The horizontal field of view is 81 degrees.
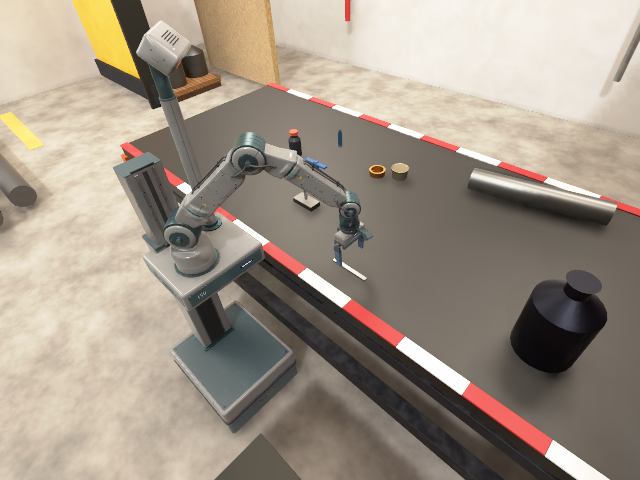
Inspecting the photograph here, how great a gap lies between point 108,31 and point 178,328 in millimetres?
4328

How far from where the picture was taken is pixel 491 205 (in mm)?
1652

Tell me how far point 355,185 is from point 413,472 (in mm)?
1334

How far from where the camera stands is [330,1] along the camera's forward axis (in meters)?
5.165

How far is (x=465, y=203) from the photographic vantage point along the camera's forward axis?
167.2 centimetres

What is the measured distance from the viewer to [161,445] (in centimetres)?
180.6

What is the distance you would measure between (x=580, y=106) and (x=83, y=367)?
476.3 centimetres

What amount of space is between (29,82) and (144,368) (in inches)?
208.71

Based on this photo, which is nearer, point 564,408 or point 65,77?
point 564,408

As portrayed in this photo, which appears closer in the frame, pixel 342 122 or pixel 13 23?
pixel 342 122

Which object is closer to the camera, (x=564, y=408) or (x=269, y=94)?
(x=564, y=408)

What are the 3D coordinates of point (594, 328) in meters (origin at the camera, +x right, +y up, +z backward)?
(0.694, -0.224, -0.943)

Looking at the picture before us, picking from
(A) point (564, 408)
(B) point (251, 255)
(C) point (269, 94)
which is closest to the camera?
(A) point (564, 408)

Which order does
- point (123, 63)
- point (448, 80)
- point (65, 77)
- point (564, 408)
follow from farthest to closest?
point (65, 77) > point (123, 63) > point (448, 80) > point (564, 408)

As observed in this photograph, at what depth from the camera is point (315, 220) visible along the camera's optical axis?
64.86 inches

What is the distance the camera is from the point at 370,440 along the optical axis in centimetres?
176.8

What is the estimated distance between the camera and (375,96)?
4.621m

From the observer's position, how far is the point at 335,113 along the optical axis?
7.918 feet

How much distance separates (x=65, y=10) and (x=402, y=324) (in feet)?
21.279

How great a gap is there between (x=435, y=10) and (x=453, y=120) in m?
1.338

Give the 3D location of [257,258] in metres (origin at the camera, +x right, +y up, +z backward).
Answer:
(-0.241, -0.071, -1.436)

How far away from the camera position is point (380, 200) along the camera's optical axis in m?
1.724

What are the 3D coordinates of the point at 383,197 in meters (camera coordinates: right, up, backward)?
(0.296, 0.198, -1.739)
